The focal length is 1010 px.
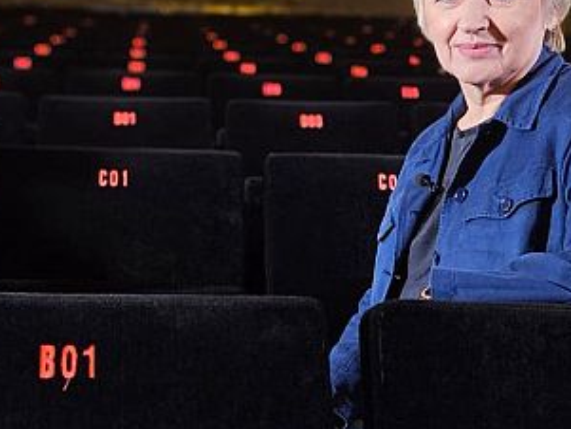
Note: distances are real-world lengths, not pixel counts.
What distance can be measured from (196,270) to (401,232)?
2.27 feet

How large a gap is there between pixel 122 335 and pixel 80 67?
390 cm

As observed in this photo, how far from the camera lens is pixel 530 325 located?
3.48 feet

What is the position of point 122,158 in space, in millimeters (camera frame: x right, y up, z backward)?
(-350, 120, -2139)

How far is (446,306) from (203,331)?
249 mm

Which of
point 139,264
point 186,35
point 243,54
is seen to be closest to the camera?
point 139,264

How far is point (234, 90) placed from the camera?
4.04m

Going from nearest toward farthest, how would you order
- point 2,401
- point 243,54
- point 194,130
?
1. point 2,401
2. point 194,130
3. point 243,54

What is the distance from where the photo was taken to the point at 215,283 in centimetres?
211

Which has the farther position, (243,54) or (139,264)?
(243,54)

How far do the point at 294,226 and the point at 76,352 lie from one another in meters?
1.16

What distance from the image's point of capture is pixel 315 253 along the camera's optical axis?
6.96 feet

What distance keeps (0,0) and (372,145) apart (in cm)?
1235

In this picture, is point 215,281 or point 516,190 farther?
point 215,281

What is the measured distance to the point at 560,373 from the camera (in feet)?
3.46

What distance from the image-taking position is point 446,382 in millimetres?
1024

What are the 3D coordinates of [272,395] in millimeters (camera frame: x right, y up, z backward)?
(-15, -182, -1031)

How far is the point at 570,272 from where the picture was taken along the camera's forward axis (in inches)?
48.0

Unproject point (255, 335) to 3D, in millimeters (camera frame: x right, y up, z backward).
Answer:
(-32, -124, -1050)

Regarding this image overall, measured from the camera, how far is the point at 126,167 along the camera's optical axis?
2.13m

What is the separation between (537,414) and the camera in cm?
104

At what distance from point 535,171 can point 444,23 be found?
0.79 ft

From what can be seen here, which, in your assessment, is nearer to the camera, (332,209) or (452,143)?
(452,143)
